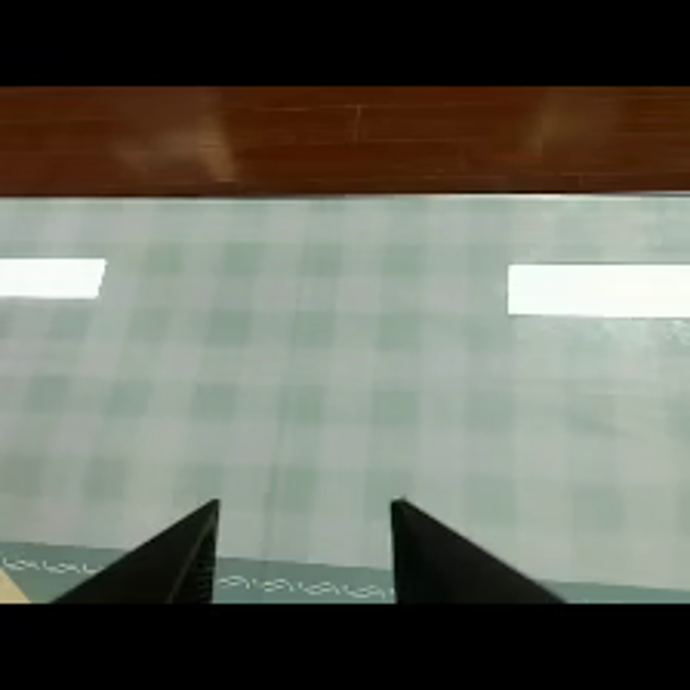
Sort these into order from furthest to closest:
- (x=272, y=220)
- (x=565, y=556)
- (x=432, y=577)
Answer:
(x=272, y=220) → (x=565, y=556) → (x=432, y=577)

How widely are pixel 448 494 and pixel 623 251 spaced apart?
11.30 inches

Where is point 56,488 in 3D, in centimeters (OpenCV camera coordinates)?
(-20.6, 8.9, 60.1)

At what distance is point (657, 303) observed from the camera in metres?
0.613

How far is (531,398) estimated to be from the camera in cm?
58.3

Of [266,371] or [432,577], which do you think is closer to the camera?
[432,577]

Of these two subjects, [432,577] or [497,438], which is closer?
[432,577]

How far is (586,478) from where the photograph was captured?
0.546 meters

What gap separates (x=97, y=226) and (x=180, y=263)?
111 millimetres

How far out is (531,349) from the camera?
0.605 m

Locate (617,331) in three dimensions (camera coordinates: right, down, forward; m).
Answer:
(0.272, -0.045, 0.604)

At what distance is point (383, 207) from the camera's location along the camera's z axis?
0.701 m

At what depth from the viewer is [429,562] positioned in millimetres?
157

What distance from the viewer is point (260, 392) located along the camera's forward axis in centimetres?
61.8

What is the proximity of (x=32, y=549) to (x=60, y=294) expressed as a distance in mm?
257

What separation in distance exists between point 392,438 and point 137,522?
0.221m

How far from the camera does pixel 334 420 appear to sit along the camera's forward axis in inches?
23.50

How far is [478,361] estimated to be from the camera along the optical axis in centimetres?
60.6

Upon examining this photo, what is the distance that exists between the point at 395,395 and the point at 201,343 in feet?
0.609

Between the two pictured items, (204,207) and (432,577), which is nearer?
(432,577)

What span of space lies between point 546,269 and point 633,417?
0.517 feet

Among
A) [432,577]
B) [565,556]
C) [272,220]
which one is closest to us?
[432,577]

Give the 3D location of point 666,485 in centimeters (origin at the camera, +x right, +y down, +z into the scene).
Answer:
(27.8, 7.6, 53.7)
